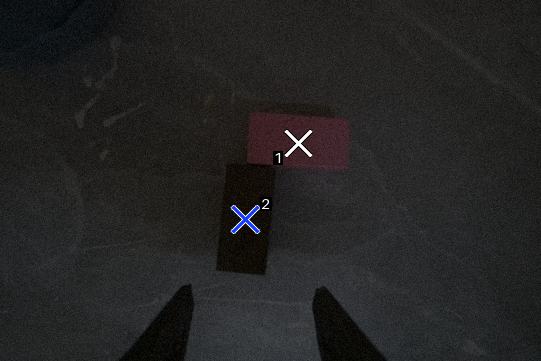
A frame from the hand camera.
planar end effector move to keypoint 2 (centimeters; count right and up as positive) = -0.2, +1.4
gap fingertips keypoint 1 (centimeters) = 8.1
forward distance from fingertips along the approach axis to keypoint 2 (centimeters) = 3.7
